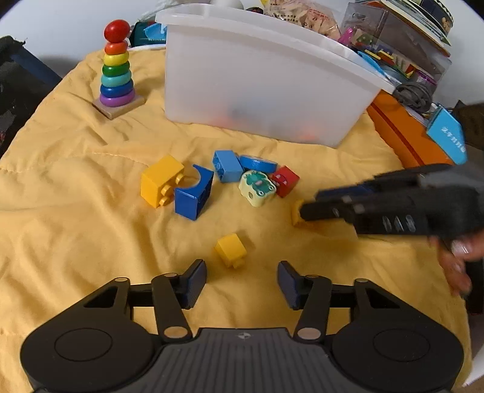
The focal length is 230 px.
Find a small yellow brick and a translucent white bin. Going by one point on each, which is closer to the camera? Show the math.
Small yellow brick: pixel (229, 247), depth ≈ 15.8 cm
Translucent white bin: pixel (253, 73), depth ≈ 19.4 cm
Depths: 15.8 < 19.4
Answer: small yellow brick
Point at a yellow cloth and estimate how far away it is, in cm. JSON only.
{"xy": [78, 225], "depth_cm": 14.2}
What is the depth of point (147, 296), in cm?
8.9
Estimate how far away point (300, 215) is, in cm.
19.0
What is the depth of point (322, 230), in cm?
20.2
